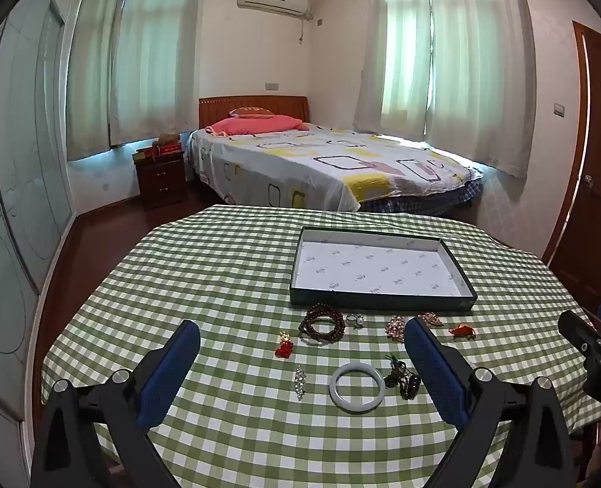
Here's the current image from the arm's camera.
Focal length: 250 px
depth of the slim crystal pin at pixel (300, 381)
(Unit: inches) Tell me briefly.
10.9 inches or so.
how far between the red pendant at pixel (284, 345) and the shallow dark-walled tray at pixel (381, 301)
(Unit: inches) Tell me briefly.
That's roughly 6.5 inches.
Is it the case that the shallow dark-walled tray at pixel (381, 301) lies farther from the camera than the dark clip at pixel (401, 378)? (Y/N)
Y
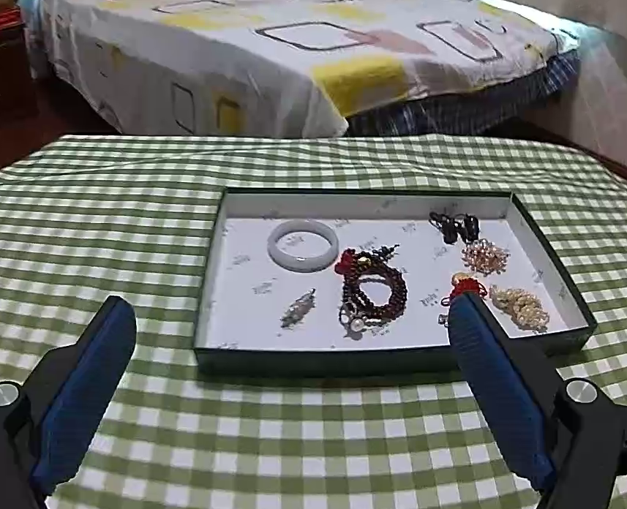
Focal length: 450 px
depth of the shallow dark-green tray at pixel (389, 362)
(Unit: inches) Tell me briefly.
12.7 inches or so.
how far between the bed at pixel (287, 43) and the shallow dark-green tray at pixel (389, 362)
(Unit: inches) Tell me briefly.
That's roughly 27.0 inches.
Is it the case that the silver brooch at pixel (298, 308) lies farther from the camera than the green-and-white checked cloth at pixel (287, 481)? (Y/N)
Y
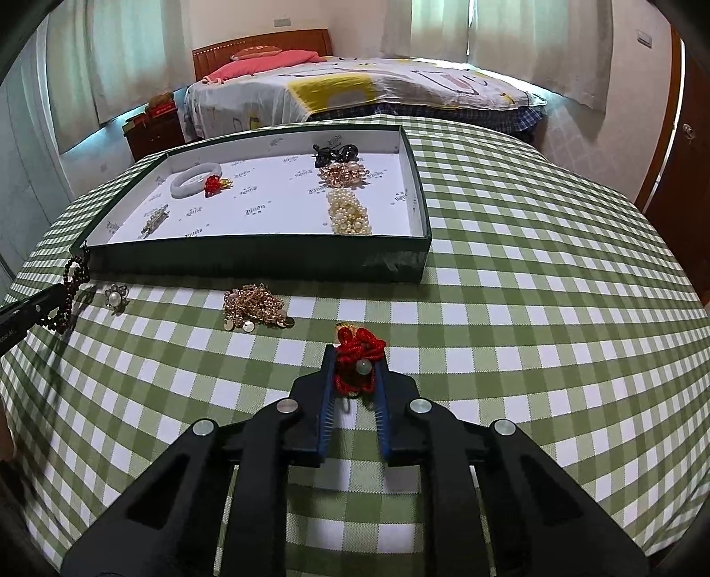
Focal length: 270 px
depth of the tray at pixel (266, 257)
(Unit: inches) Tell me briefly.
6.0 inches or so.
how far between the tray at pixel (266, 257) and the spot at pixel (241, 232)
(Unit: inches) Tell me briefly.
That's roughly 2.6 inches.
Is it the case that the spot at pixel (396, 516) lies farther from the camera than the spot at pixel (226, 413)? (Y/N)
N
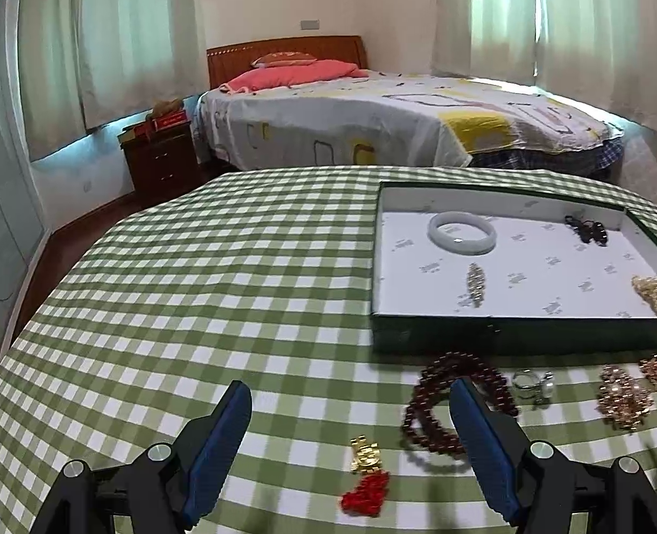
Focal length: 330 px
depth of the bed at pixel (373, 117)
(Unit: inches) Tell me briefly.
27.0 inches or so.
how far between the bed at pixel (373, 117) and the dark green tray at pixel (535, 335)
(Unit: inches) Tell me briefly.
That's roughly 25.1 inches.
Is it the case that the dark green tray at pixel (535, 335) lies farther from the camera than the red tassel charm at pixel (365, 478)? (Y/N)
Y
